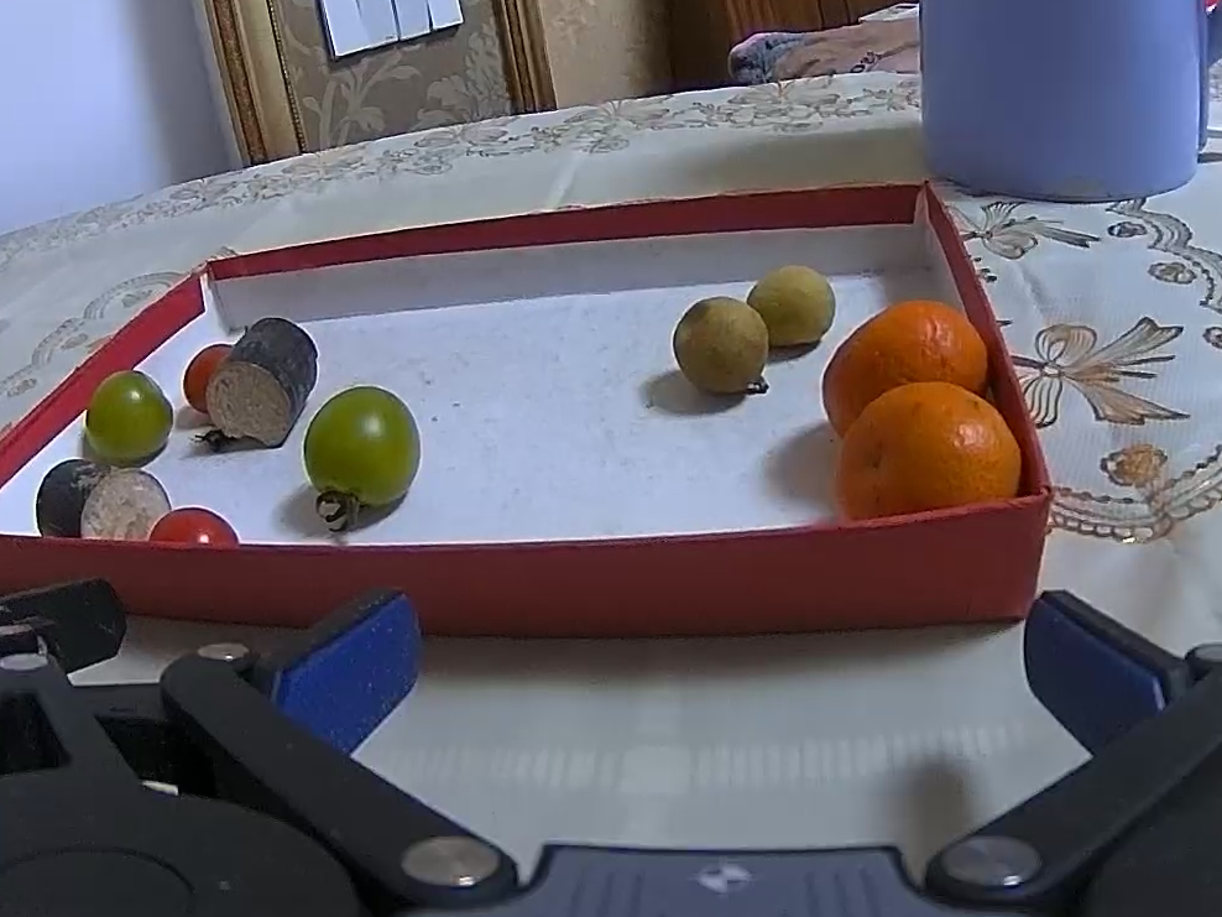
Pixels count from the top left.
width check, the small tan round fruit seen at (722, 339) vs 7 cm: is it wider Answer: no
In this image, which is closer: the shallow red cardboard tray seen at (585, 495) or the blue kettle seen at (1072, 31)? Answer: That would be the shallow red cardboard tray.
